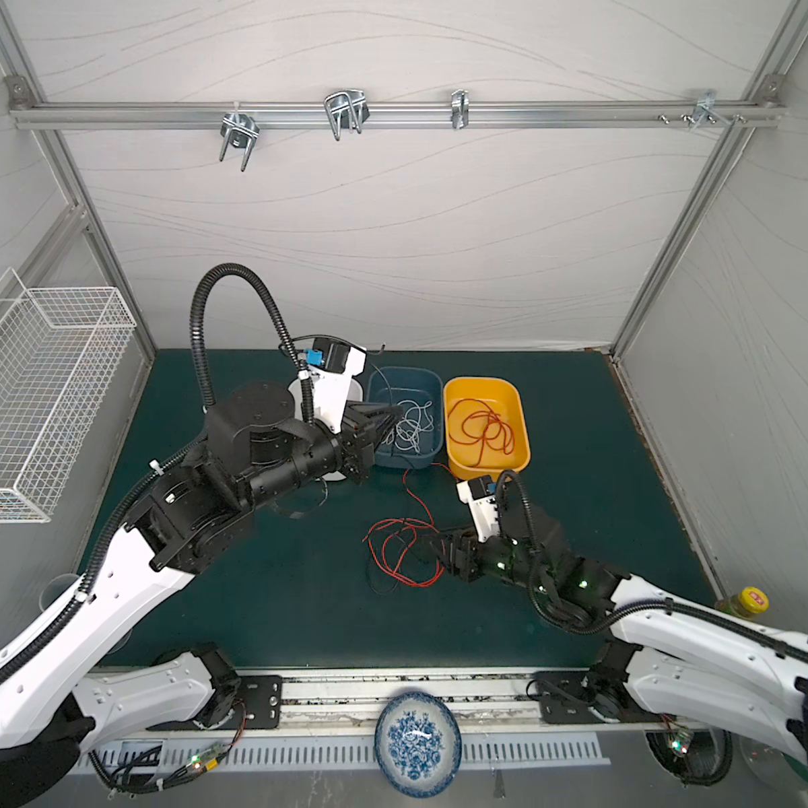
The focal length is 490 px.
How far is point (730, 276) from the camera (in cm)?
91.0
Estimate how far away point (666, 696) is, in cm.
59.3
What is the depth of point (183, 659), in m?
0.634
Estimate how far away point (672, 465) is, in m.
1.080
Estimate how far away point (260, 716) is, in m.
0.735
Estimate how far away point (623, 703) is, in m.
0.647
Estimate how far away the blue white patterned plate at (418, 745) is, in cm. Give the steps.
True size ≈ 12.3 cm
Endpoints: (374, 745), (463, 745)
Apparent size = 463 − 374 = 89 px
Distance = focal length × true size / apparent size = 490 × 12.3 / 89 = 67.7 cm
